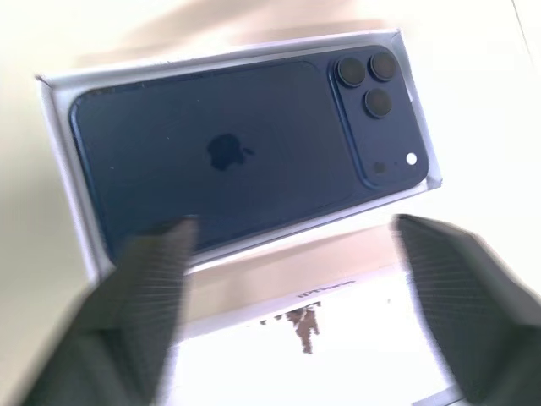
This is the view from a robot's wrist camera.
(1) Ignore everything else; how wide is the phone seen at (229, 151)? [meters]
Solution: 0.078
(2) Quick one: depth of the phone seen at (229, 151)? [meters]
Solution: 0.150
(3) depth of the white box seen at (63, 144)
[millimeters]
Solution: 136
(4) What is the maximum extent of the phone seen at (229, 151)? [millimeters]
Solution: 164
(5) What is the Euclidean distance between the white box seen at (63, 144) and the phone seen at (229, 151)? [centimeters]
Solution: 6.8
